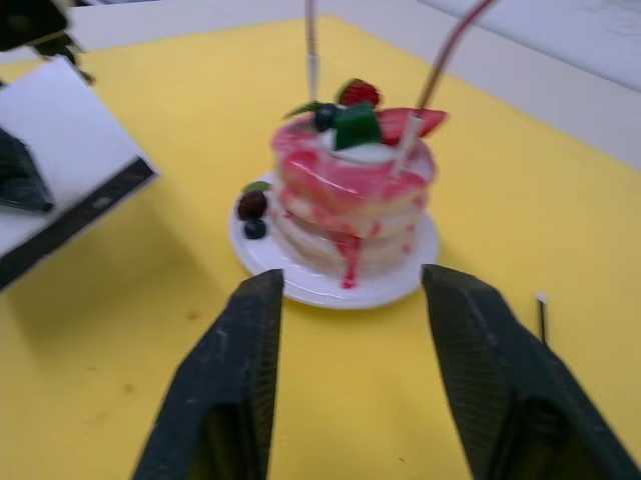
The camera sees pixel (555, 48) at a depth of 62.3 cm.
Pixel (89, 440) is at a depth of 15.4 cm.
Comparing how far pixel (183, 314) and pixel (55, 227) are from the camera, the farther is pixel (183, 314).
Pixel (215, 247) is farther from the camera than pixel (497, 301) by 15.8 cm.
From the viewpoint of this photo, pixel (354, 185) is 17.6 cm away.
